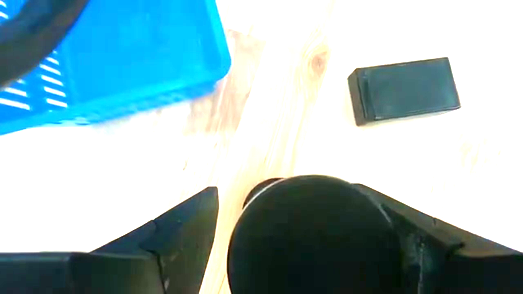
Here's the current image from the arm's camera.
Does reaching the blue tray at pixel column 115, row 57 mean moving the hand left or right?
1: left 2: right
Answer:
1
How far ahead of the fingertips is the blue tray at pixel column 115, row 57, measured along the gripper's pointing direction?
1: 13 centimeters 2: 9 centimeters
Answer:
2
